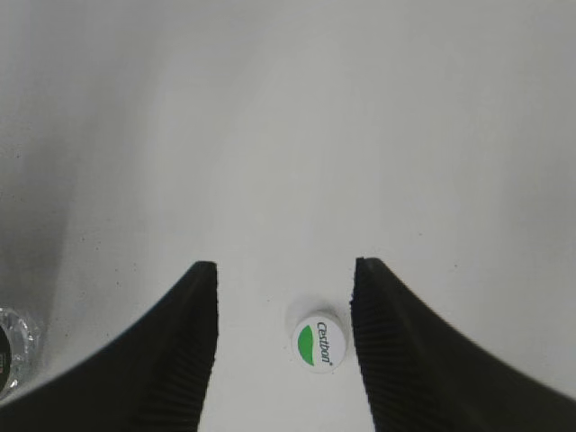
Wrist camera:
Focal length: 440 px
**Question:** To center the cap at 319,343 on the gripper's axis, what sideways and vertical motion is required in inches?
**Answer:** The move is 0.8 inches to the right and 4.0 inches down.

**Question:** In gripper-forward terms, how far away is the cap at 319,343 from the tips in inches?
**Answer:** Still 3.5 inches.

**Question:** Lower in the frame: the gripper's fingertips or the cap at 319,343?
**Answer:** The cap at 319,343 is lower in the frame.

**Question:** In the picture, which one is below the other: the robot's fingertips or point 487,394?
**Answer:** Point 487,394 appears below the robot's fingertips in the picture.

